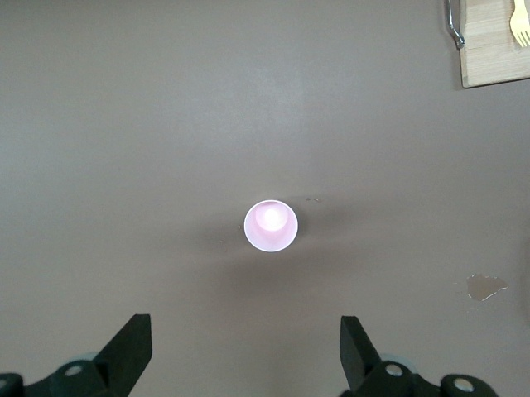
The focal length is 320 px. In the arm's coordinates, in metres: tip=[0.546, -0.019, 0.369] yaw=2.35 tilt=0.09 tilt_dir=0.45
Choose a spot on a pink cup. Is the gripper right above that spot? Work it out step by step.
Pink cup: pixel (271, 222)
Spot straight below the gripper: (268, 199)
Error right in the image: about 0.005 m
Error up in the image: about -0.039 m
Image right, in the arm's axes = (cos(yaw), sin(yaw)) = (cos(2.35), sin(2.35)) = (-0.703, 0.711)
Image up, in the arm's axes = (-sin(yaw), cos(yaw)) = (-0.711, -0.703)
Move = error right * image right + error up * image up = 0.005 * (-0.703, 0.711) + (-0.039) * (-0.711, -0.703) = (0.024, 0.031) m
New position = tip + move = (0.546, -0.019) + (0.024, 0.031) = (0.570, 0.012) m
Length of the move = sqrt(0.024^2 + 0.031^2) = 0.039 m
Lined up (within 0.02 m)? 0.039 >= 0.02, so no
